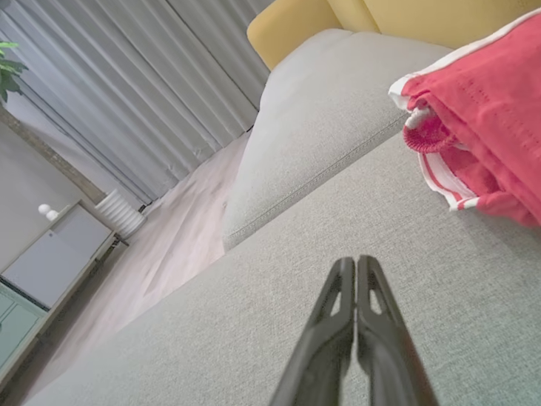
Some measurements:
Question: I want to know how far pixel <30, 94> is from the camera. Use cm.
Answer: 379.4 centimeters.

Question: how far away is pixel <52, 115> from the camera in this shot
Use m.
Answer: 3.859 meters.

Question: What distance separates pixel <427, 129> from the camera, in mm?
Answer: 223 millimeters.

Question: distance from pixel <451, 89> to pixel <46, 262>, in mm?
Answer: 2779 millimeters.

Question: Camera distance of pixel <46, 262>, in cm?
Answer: 251.3 centimeters.

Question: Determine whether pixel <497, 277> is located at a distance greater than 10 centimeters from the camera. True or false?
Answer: True.

